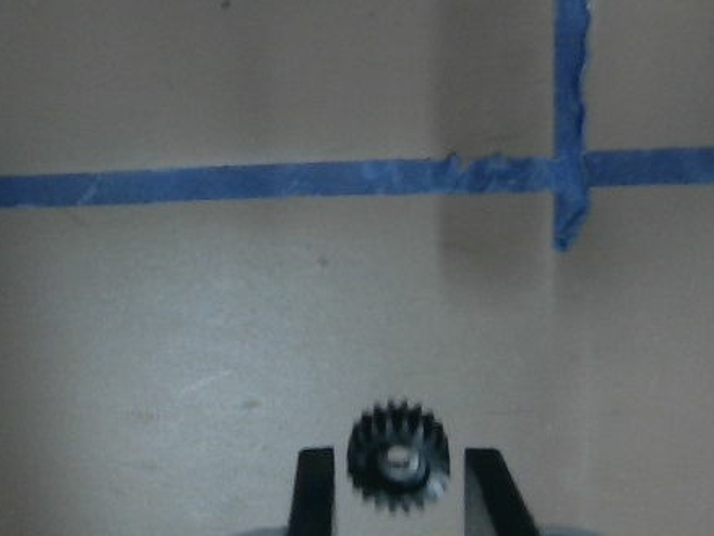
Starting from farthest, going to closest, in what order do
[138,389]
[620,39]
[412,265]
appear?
[138,389], [412,265], [620,39]

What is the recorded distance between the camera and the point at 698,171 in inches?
7.97

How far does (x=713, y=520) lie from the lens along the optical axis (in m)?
0.227

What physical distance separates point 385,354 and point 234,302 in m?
0.048

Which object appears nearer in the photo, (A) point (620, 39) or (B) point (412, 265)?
(A) point (620, 39)

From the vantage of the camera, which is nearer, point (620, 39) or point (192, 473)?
point (620, 39)

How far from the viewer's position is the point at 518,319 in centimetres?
21.8

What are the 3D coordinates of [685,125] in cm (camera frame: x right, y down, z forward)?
(8.7, -3.8, 20.0)

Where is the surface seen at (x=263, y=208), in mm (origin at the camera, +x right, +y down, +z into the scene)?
(-27, -17, 219)

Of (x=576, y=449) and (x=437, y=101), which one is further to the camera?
(x=576, y=449)

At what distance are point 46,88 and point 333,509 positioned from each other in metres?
0.152

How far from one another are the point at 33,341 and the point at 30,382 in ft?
0.046

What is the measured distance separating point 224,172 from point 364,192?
1.62 inches

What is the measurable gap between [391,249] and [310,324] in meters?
0.034

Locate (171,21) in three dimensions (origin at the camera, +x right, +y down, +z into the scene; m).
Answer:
(-0.052, -0.069, 0.208)

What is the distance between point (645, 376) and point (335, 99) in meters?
0.118

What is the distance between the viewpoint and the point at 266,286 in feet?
0.737

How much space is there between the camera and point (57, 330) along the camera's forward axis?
0.775ft

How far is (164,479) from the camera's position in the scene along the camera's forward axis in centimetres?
24.5

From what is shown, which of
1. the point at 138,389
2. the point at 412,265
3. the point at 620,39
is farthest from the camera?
the point at 138,389

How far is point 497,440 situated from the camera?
0.750 feet

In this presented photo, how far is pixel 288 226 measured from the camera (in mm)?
219

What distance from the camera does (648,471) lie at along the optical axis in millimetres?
226
